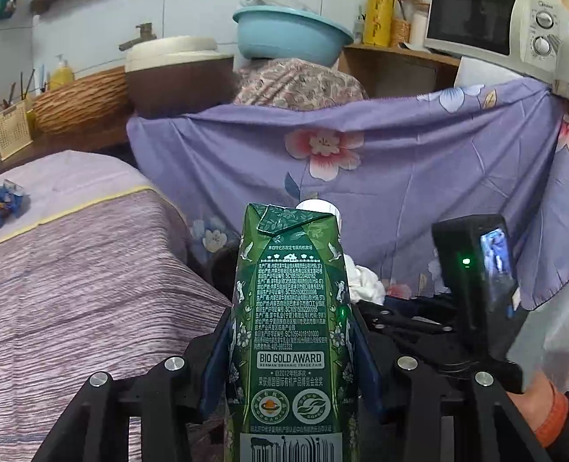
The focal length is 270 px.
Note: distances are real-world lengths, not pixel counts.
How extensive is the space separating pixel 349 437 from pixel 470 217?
5.07 inches

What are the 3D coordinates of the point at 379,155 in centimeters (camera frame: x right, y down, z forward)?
(17.8, -14.4, 47.4)

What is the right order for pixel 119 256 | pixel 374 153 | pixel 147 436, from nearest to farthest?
pixel 147 436
pixel 119 256
pixel 374 153

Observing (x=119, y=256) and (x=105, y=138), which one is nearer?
(x=119, y=256)

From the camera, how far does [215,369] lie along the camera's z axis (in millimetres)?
80

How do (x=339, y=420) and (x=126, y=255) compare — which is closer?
(x=339, y=420)

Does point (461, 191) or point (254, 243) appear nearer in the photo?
point (254, 243)

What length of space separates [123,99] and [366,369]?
2.446 feet

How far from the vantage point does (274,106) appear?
1.824 ft

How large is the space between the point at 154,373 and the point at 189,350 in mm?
17

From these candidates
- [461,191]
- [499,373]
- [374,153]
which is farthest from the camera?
[374,153]

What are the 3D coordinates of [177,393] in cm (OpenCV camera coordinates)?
(-3.3, 4.8, 6.6)

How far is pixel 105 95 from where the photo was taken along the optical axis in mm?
487

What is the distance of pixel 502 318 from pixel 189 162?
585 millimetres

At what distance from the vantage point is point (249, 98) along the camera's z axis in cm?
54.3

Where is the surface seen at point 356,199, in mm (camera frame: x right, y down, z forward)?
(147, -66, 537)

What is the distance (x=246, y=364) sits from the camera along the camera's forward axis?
84mm

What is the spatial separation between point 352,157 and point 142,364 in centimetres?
48.4

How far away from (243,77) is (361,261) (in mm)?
528

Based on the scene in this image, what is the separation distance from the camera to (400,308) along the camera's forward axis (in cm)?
23.5

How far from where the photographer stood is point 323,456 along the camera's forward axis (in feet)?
0.206

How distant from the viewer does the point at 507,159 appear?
33.0 cm

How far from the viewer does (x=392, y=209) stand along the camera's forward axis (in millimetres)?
482
